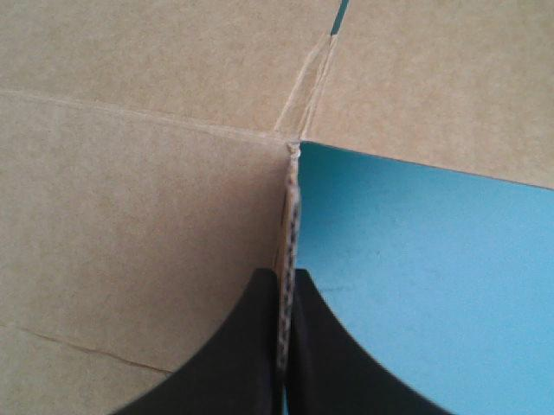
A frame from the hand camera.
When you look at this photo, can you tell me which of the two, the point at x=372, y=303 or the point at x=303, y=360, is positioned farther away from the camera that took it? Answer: point at x=372, y=303
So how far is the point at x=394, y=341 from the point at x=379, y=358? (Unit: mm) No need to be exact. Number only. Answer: 17
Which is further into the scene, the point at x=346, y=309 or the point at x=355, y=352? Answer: point at x=346, y=309
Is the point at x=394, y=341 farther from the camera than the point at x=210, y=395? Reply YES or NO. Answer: YES
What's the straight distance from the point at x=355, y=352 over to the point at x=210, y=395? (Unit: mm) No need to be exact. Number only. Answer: 29
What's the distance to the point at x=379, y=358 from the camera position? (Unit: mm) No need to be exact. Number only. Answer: 297
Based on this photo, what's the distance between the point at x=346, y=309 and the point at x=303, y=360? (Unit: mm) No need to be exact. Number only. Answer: 235
